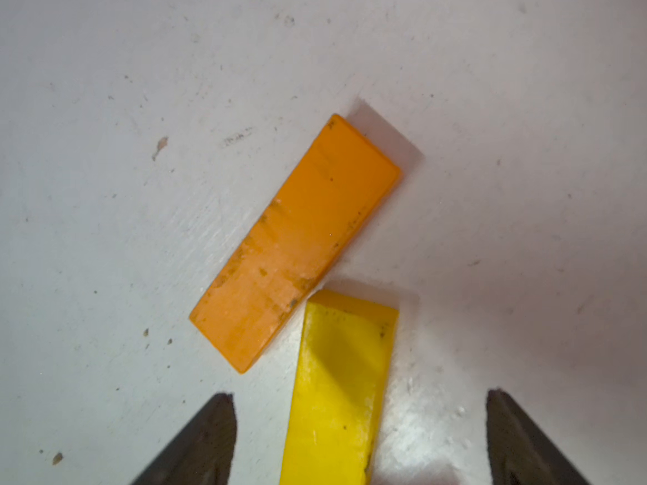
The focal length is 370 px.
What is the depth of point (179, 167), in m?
0.15
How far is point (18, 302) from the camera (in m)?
0.17
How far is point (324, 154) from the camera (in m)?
0.12
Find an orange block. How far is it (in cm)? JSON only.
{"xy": [296, 243], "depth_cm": 12.5}
